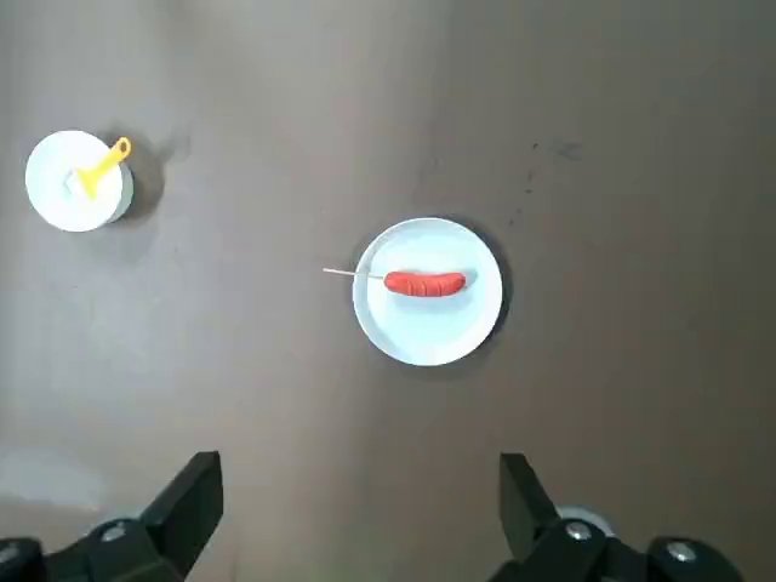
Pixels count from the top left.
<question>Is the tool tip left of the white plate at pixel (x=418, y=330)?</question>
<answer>Yep</answer>
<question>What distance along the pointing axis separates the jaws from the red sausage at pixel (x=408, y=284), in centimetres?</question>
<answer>Approx. 41.7 centimetres</answer>
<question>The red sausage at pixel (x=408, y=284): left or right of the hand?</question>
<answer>Right</answer>
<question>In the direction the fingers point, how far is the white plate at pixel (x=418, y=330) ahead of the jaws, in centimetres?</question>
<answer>Approx. 44.4 centimetres</answer>
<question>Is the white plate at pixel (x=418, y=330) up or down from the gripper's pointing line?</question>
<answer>Down</answer>
